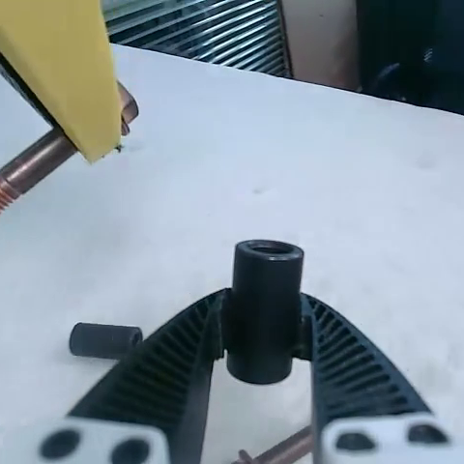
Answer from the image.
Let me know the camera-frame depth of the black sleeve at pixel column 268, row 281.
That's 0.119 m.

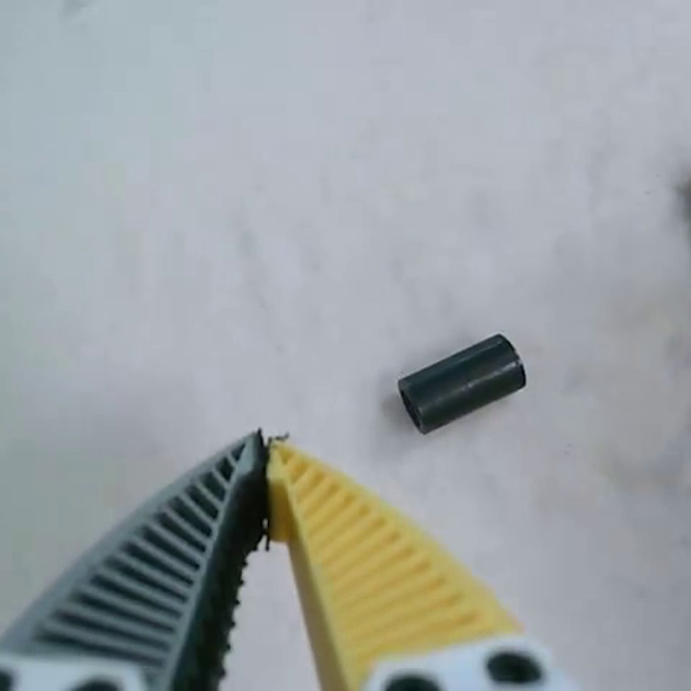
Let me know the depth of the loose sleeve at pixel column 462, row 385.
That's 0.192 m.

